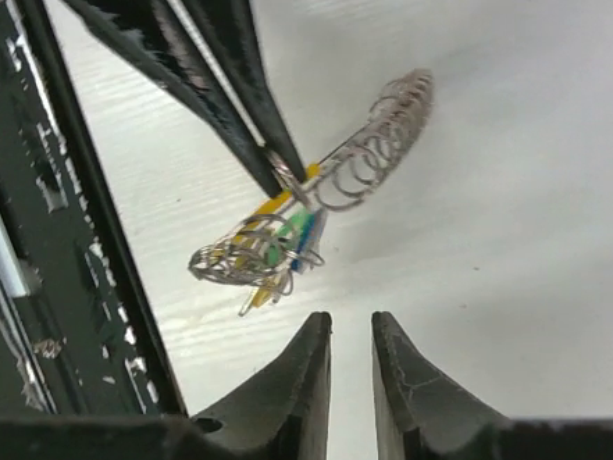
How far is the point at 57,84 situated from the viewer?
0.943ft

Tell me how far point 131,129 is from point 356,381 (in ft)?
0.572

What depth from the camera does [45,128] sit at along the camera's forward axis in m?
0.290

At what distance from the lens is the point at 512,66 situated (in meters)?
0.255

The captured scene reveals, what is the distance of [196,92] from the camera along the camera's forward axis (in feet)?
0.436

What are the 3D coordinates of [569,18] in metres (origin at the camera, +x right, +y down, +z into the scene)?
(0.124, -0.100, 0.249)

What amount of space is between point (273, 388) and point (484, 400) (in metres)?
0.221

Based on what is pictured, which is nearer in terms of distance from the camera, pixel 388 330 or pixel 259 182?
pixel 388 330

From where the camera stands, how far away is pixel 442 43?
0.849ft

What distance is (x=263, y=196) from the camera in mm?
281

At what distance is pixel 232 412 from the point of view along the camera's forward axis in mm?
80

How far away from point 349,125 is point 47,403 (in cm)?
22.3

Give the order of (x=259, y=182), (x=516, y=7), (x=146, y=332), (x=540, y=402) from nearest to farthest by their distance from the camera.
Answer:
(x=259, y=182) < (x=516, y=7) < (x=540, y=402) < (x=146, y=332)

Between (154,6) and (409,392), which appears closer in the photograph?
(409,392)

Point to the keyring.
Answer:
[384,148]

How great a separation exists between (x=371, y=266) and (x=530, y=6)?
14.6 cm

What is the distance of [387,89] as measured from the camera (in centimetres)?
26.5

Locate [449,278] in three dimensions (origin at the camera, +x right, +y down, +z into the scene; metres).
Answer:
(0.073, 0.025, 0.272)
